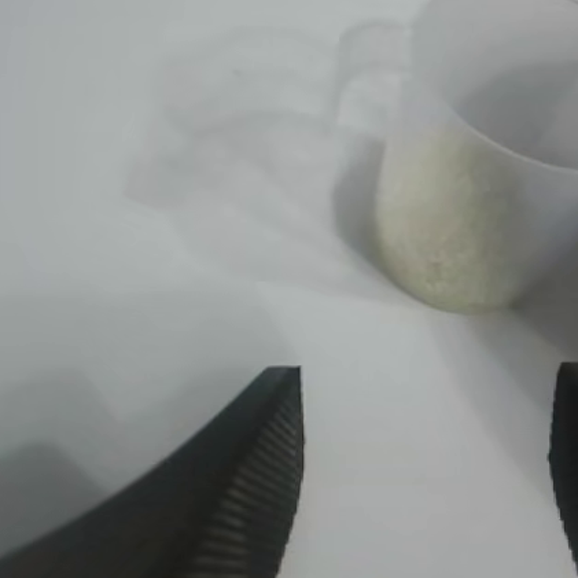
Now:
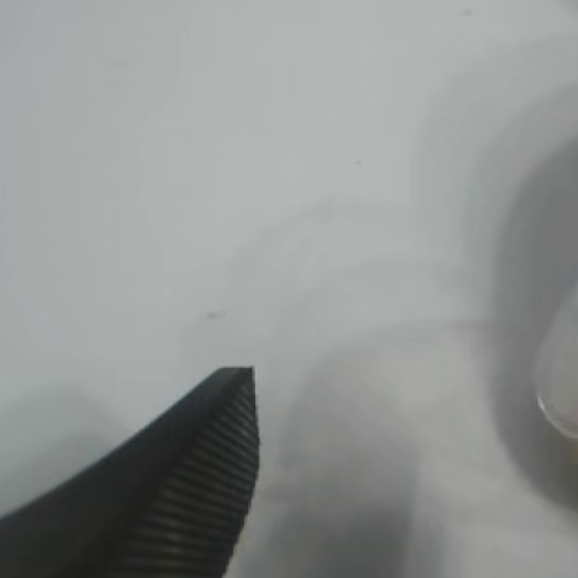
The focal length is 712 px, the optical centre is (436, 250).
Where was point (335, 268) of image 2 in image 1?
[296, 69]
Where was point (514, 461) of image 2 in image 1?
[347, 211]
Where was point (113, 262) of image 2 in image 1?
[150, 14]
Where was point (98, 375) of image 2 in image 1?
[111, 69]
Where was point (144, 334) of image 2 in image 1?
[150, 59]
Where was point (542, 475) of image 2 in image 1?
[360, 224]
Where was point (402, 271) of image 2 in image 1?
[343, 88]
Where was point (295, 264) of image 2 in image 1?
[270, 57]
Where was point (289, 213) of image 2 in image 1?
[283, 27]
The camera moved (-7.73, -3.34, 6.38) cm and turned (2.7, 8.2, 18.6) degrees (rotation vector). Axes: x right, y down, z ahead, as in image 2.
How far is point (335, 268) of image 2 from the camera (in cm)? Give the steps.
Match in image 1: (296, 69)
Lens distortion: small
Without the rotation = (296, 69) rotated by (-2.7, -8.2, -18.6) degrees = (142, 169)
Shift in x = 142 − 335 = -193 px
Pixels from centre = 142 − 436 = -294 px
Depth = (focal length × move right − pixels from centre × move ahead) ÷ shift = (712 × (-7.73) − (-294) × 6.38) ÷ (-193) = (-5503.76 − (-1875.72)) ÷ (-193) = -3628.04 ÷ (-193) = 18.8 cm
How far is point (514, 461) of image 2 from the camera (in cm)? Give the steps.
Match in image 1: (347, 211)
Lens distortion: small
Without the rotation = (347, 211) rotated by (-2.7, -8.2, -18.6) degrees = (240, 291)
Shift in x = 240 − 514 = -274 px
Pixels from centre = 240 − 436 = -196 px
Depth = (focal length × move right − pixels from centre × move ahead) ÷ shift = (712 × (-7.73) − (-196) × 6.38) ÷ (-274) = (-5503.76 − (-1250.48)) ÷ (-274) = -4253.28 ÷ (-274) = 15.5 cm
